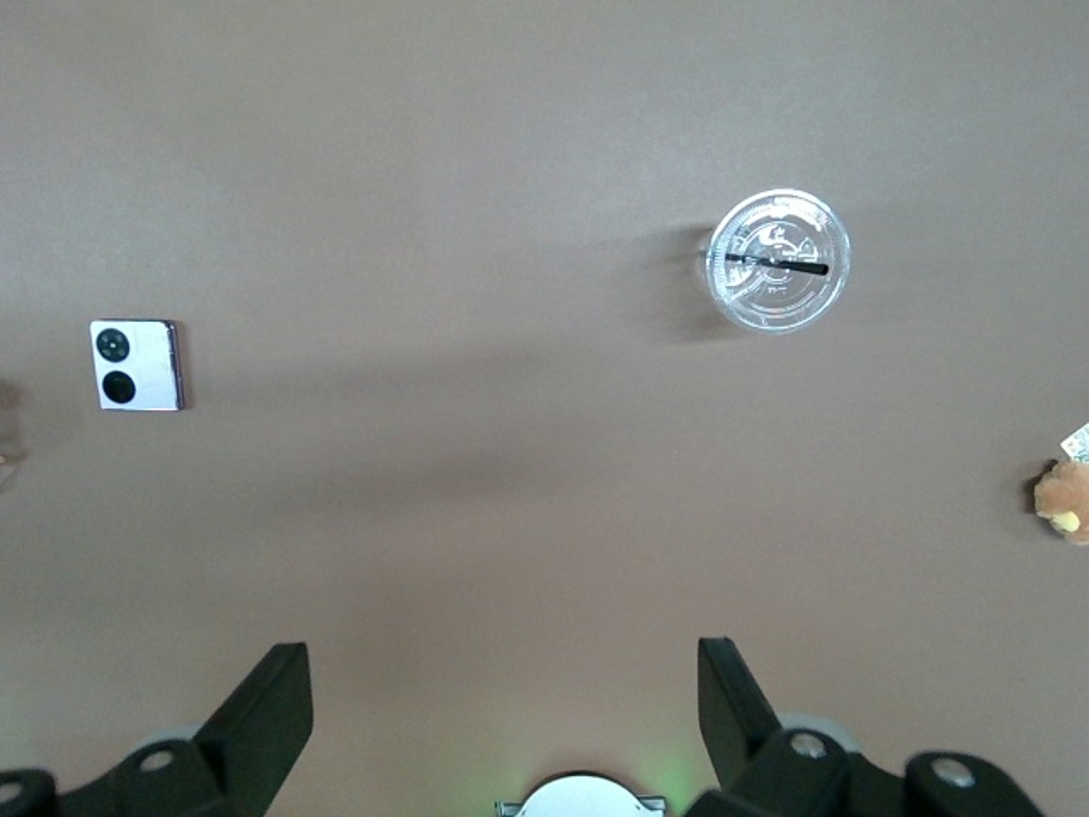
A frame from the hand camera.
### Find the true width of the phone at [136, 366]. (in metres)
0.080m

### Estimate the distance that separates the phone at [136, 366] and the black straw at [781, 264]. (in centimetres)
57.2cm

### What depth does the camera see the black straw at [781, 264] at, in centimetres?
44.4cm

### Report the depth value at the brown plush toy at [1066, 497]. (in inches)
23.2in

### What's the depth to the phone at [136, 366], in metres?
0.612m

